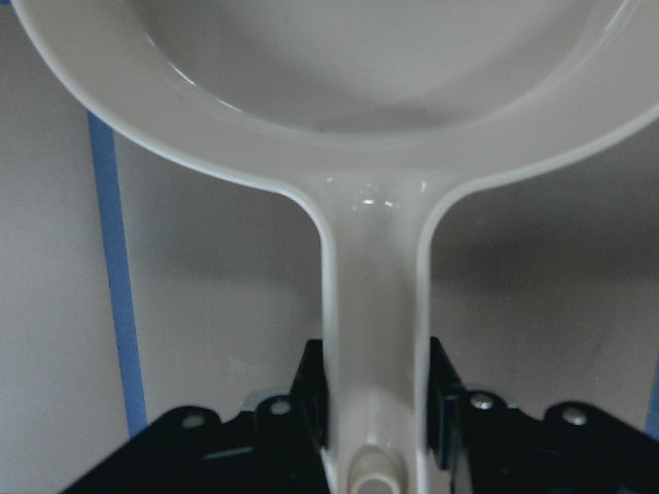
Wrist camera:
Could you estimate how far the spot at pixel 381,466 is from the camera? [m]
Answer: Seen from the camera, the spot at pixel 381,466 lies at a depth of 0.142 meters.
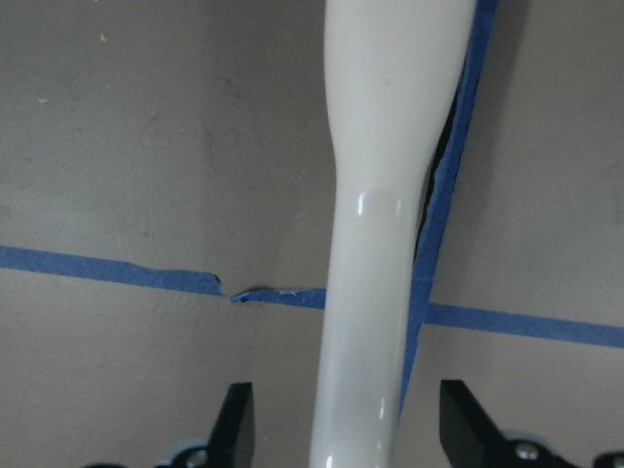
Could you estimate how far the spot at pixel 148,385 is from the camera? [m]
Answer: Seen from the camera, the spot at pixel 148,385 lies at a depth of 0.212 meters.
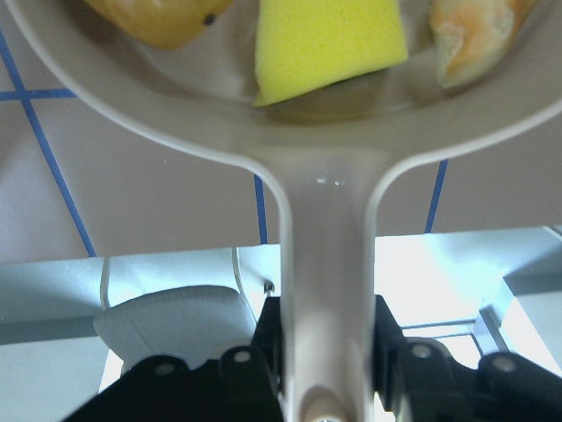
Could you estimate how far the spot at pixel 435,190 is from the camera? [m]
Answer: Seen from the camera, the spot at pixel 435,190 lies at a depth of 0.574 meters.
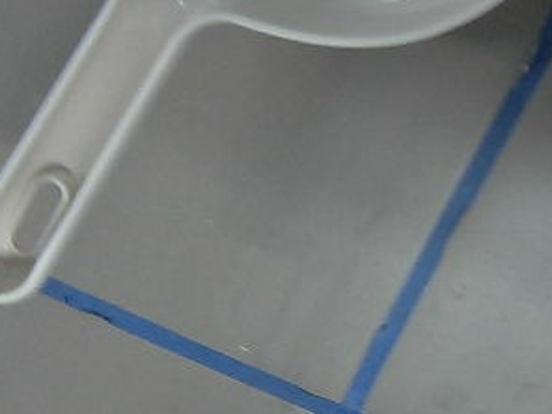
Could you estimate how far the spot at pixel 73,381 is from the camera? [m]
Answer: Seen from the camera, the spot at pixel 73,381 lies at a depth of 0.428 meters.
